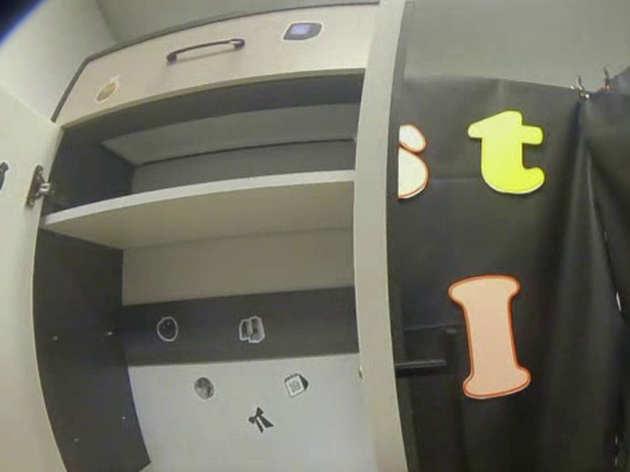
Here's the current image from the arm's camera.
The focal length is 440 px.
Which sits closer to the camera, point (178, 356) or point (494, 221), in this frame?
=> Point (178, 356) is the nearer one.
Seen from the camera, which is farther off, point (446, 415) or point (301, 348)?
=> Looks like point (446, 415).
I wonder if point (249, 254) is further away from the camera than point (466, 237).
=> no
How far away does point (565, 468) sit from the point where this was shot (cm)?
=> 73.8 cm.
